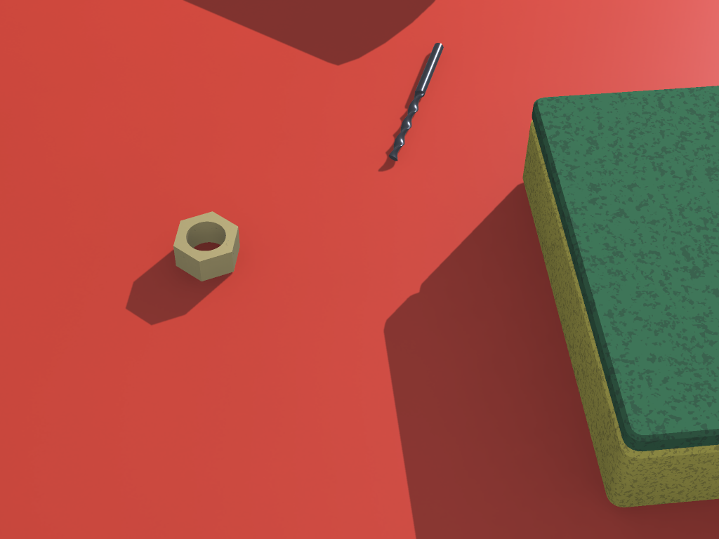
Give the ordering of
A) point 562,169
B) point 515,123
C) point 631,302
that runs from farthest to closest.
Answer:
point 515,123 → point 562,169 → point 631,302

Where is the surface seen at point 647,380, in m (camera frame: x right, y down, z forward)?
(0.066, 0.025, 0.313)

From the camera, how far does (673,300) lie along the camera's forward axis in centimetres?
32.9

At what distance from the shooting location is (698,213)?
0.35 m

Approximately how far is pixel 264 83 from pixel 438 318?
4.16 inches

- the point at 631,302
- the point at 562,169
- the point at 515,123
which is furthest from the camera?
the point at 515,123

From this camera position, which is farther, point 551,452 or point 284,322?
point 284,322

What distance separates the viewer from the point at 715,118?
37.0 cm

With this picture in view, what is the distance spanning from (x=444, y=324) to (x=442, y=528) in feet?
0.20

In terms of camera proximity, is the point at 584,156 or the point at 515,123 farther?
the point at 515,123

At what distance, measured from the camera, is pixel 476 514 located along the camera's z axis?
32.5 cm

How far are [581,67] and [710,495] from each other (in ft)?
0.52

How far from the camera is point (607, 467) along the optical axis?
323mm

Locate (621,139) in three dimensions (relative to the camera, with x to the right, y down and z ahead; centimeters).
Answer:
(7.0, -3.5, 36.5)

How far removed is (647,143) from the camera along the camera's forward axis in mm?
364

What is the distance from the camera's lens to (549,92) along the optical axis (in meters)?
0.42

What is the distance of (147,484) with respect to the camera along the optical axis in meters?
0.33

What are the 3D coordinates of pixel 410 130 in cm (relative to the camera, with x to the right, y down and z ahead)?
(1.5, -4.2, 41.1)

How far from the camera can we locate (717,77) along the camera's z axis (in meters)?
0.43

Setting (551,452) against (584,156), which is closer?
(551,452)

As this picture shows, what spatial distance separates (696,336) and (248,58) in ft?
0.59

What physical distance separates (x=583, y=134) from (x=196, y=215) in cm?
11.0

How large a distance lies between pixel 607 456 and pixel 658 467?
0.01m
